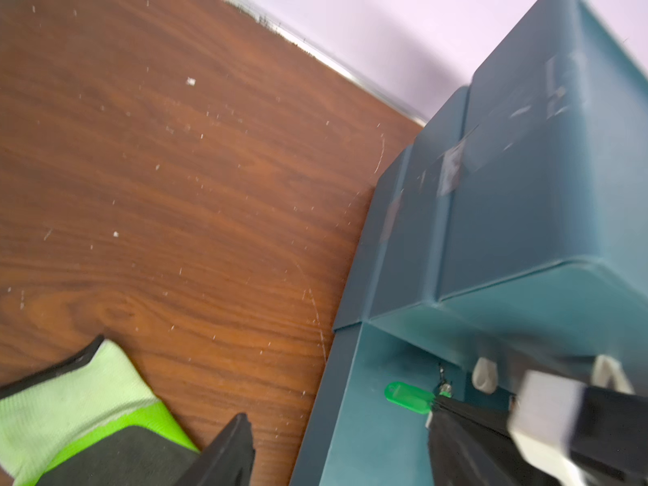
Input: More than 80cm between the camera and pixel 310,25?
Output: no
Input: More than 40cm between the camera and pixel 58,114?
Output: no
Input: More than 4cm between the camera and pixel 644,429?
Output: yes
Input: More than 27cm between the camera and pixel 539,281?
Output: no
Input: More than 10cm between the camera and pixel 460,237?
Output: yes
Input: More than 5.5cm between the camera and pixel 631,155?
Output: yes
